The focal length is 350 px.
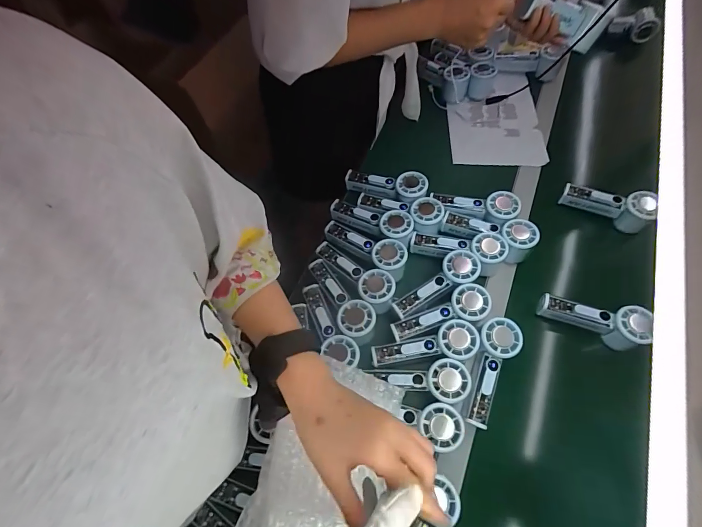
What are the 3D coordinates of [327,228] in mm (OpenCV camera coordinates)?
(-43, -63, 630)

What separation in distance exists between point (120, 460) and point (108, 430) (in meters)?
0.02

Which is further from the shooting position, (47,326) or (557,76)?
(557,76)

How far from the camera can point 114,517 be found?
0.537 ft

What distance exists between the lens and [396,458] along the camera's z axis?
259 mm

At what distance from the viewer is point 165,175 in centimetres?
20.5

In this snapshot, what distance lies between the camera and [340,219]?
25.18 inches

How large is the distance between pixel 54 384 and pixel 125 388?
0.03 m

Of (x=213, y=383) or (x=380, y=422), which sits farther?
(x=380, y=422)

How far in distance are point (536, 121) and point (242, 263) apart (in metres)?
0.72

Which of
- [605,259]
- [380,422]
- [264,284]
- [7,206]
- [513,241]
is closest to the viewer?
[7,206]

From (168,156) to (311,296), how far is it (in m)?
0.38

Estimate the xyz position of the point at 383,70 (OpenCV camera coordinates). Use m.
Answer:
(0.052, -0.310, 0.563)

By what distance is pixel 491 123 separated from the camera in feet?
2.51

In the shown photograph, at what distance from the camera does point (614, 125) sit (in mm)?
1059

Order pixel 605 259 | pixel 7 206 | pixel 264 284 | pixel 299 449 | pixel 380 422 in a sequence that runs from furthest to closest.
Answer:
pixel 605 259, pixel 299 449, pixel 264 284, pixel 380 422, pixel 7 206

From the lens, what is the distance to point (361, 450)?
0.850 ft

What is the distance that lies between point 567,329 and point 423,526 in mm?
479

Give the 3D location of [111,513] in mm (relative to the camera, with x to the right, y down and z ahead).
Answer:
(-111, 116, 162)

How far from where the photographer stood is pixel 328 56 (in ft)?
1.45

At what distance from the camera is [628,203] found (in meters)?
0.62

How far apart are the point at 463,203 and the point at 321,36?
0.36 meters
